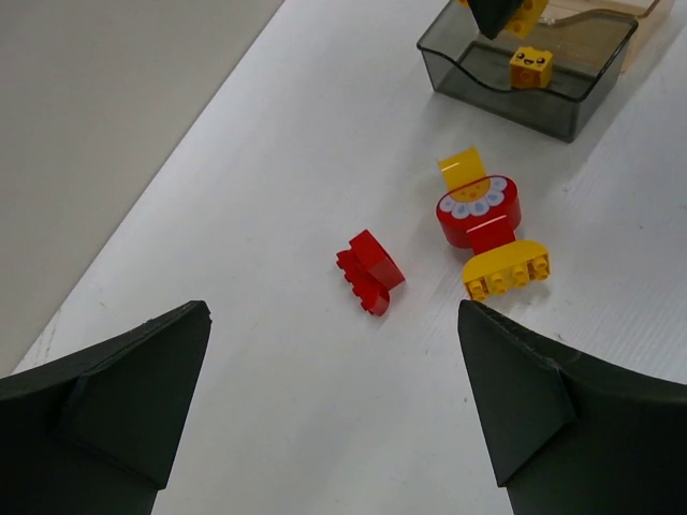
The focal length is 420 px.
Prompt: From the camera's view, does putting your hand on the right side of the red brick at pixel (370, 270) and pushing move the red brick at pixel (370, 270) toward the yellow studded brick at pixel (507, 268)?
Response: no

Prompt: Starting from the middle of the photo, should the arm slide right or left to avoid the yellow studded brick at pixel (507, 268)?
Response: left

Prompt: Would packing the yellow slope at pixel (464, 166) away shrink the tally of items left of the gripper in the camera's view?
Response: no

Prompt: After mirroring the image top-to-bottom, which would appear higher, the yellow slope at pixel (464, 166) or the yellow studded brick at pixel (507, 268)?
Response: the yellow studded brick

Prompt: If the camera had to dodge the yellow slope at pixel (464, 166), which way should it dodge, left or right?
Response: left

